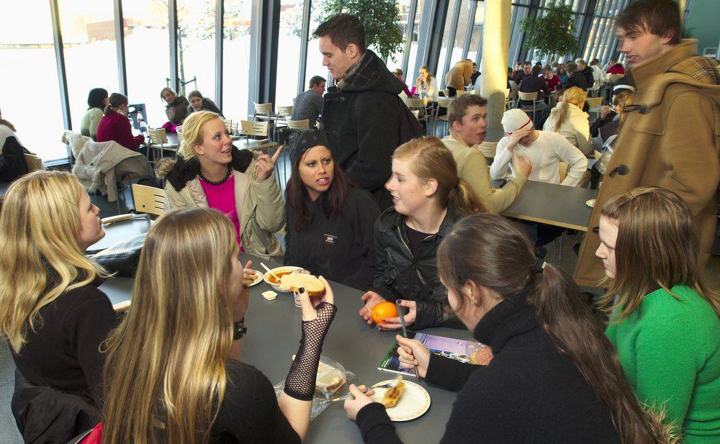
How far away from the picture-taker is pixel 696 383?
1359 mm

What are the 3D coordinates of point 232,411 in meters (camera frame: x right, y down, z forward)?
(-0.27, 0.41, 1.05)

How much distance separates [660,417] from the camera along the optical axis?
1172 mm

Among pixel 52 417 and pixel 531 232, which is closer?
pixel 52 417

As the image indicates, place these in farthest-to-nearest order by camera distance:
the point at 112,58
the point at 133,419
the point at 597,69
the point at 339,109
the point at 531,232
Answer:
the point at 597,69, the point at 112,58, the point at 531,232, the point at 339,109, the point at 133,419

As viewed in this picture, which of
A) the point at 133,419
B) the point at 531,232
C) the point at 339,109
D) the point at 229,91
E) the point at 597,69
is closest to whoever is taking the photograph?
the point at 133,419

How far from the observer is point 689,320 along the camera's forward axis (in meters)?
1.30

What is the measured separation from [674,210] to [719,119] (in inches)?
44.0

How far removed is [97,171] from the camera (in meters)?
5.23

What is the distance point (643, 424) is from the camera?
1014mm

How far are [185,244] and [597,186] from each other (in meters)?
3.98

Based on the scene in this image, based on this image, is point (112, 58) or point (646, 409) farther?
point (112, 58)

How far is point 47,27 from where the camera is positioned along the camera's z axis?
634 cm

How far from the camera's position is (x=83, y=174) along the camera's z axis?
5484 mm

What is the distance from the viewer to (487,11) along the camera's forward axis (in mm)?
9469

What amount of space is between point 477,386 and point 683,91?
187 centimetres

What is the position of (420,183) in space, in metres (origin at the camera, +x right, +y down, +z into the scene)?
(0.25, -0.16, 2.03)

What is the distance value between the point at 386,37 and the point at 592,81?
582cm

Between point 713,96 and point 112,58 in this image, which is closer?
point 713,96

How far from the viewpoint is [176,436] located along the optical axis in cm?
104

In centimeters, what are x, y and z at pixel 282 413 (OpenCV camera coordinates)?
(-18, 45, 116)

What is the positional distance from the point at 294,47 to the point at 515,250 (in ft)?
29.9

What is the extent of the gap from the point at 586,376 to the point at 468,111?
7.62 feet
